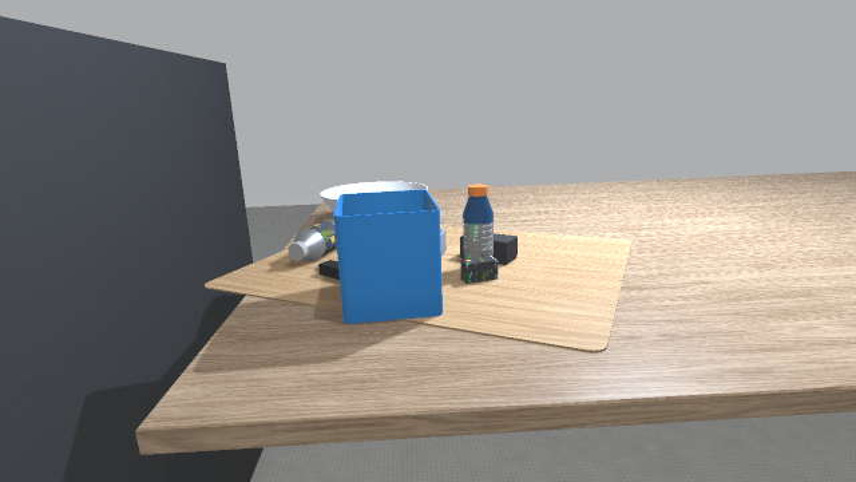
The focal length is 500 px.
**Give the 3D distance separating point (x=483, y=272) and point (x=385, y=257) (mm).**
189

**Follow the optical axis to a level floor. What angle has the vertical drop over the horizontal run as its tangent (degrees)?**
16

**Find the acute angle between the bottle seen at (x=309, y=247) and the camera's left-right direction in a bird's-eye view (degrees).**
72

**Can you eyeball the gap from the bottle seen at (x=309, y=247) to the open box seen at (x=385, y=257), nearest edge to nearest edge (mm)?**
110

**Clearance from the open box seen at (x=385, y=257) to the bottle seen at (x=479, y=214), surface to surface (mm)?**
58

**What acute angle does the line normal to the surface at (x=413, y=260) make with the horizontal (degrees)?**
0

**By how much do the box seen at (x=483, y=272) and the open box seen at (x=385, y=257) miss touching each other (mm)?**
44

